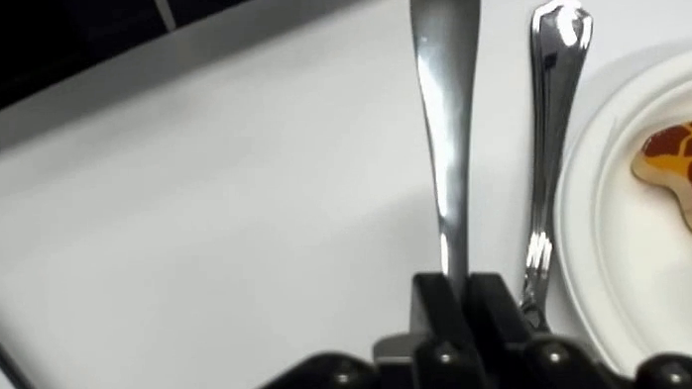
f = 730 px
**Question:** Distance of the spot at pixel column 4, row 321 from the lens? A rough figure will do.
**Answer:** 235 mm.

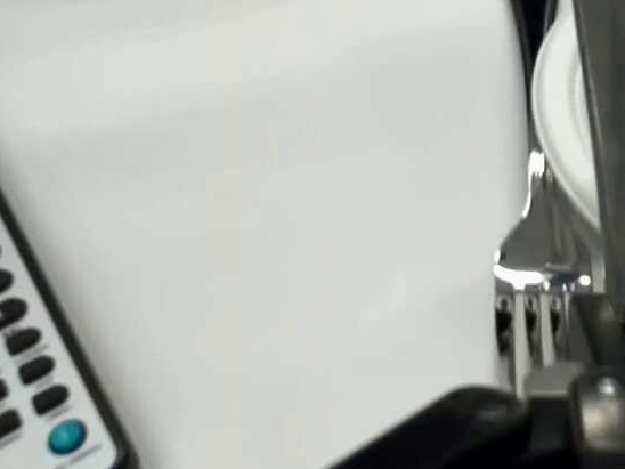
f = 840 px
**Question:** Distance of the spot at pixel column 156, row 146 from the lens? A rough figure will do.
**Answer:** 263 mm.

